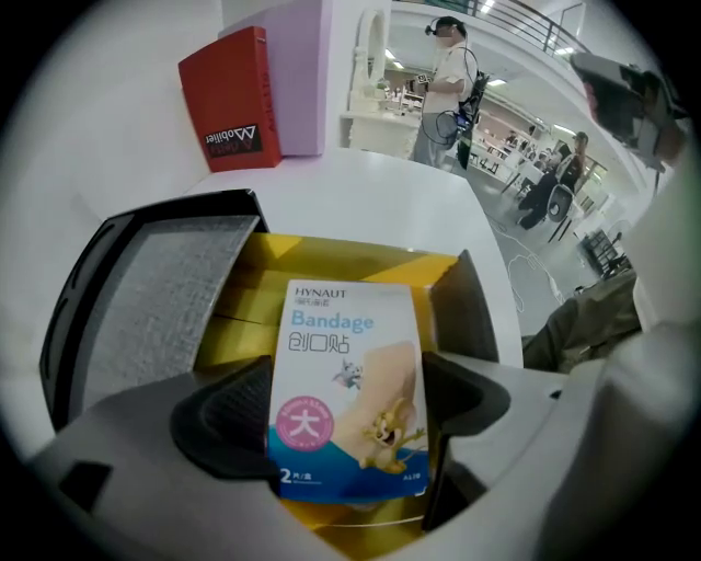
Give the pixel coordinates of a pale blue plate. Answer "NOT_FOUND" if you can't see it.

NOT_FOUND

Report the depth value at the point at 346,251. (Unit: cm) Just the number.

11.4

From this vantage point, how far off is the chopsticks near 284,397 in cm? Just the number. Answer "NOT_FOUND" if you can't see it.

NOT_FOUND

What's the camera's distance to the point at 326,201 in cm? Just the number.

20.7

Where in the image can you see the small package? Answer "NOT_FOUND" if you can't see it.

348,384

